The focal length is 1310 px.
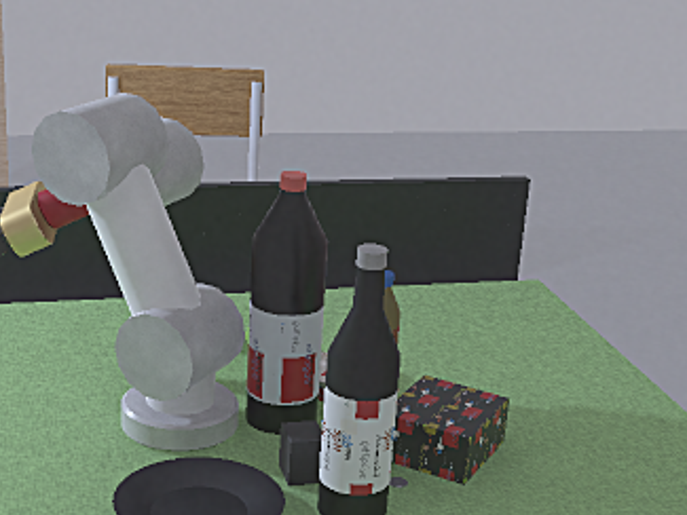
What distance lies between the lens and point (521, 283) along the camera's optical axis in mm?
2089

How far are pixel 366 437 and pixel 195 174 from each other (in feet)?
1.557

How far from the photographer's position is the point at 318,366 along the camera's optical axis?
5.108 feet

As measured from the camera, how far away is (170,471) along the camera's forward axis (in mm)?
1431

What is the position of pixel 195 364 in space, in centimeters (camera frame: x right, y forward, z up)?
(-16.6, 146.0, -12.0)

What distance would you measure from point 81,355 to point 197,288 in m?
0.271

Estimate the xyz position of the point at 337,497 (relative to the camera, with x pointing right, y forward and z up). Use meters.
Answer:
(-0.007, 1.365, -0.253)

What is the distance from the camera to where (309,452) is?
1435 mm

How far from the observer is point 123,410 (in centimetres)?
152.4

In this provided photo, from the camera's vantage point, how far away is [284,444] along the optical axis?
145.3 centimetres

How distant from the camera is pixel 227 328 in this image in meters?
1.517

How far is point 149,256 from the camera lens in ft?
4.834

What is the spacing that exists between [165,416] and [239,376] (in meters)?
0.208

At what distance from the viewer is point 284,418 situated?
155.0 cm

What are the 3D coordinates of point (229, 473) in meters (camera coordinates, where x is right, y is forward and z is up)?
(-0.127, 1.436, -0.240)
